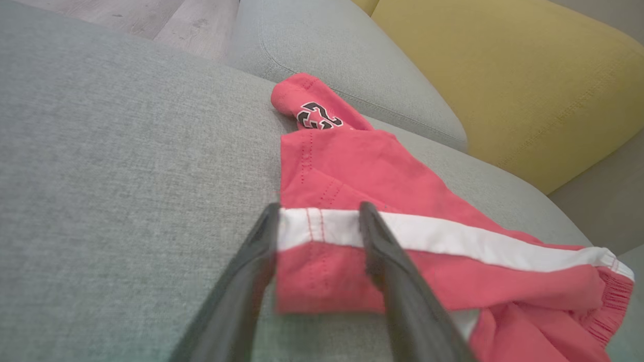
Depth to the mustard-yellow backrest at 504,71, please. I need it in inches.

25.2

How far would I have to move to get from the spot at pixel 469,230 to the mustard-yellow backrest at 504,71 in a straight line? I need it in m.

0.699

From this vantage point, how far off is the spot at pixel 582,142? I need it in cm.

57.7

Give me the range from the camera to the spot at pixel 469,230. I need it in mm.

139

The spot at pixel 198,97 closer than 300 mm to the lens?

yes

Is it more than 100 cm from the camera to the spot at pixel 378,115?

no

